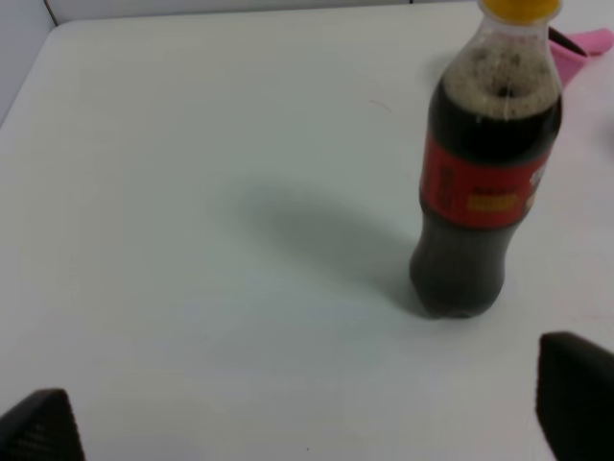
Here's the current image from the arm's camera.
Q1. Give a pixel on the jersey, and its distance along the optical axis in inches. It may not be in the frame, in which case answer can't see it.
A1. can't see it

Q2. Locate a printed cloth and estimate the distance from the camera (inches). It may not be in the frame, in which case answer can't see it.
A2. can't see it

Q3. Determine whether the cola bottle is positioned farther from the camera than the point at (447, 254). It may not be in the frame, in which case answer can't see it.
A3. No

